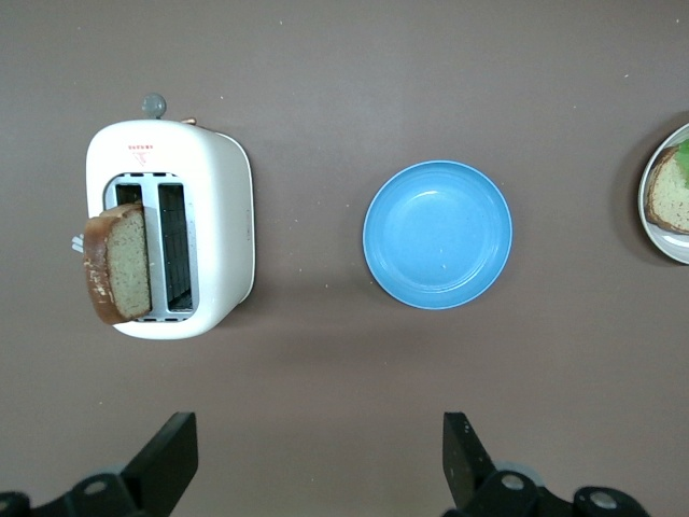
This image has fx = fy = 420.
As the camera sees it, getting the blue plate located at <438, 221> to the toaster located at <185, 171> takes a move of 28 centimetres left, 3 centimetres up and 16 centimetres back.
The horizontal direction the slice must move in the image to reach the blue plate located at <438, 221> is right.
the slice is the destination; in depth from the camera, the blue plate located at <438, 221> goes closer
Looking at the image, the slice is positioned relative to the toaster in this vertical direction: down.
